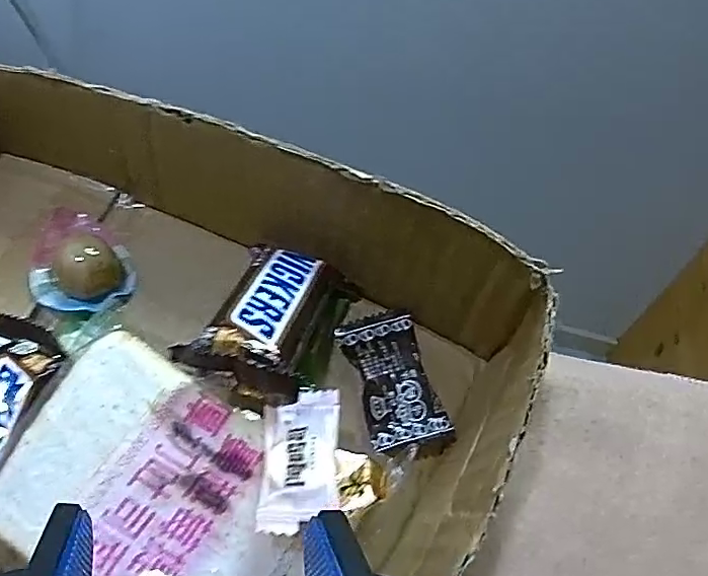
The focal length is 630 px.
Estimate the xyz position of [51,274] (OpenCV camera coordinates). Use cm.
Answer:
(-11.5, -0.7, 22.1)

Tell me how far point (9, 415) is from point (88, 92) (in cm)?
12.1

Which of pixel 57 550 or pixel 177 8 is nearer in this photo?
pixel 57 550

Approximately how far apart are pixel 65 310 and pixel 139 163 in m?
0.065

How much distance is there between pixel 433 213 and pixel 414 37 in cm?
44.1

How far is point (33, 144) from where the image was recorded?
248 millimetres

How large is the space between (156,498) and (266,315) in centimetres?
6.3

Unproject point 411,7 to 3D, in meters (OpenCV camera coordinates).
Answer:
(0.066, -0.260, 0.543)

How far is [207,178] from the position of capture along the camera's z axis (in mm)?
223

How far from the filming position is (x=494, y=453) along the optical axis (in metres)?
0.166

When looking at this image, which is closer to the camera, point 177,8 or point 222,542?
point 222,542

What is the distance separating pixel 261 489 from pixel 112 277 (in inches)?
4.18

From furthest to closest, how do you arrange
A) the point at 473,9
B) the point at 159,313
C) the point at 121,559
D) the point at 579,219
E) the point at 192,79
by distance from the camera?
the point at 579,219 → the point at 192,79 → the point at 473,9 → the point at 159,313 → the point at 121,559

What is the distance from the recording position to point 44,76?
8.17 inches

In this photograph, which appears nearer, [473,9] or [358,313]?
[358,313]

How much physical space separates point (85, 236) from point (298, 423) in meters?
0.115

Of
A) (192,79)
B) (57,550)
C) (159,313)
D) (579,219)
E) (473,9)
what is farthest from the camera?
(579,219)

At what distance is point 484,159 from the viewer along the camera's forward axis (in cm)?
70.2

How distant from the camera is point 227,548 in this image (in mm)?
157

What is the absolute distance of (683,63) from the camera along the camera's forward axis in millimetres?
525

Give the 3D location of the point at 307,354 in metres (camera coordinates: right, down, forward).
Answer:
(-0.015, 0.021, 0.201)

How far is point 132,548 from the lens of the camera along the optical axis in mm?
154

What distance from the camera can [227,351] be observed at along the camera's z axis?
17.5 centimetres
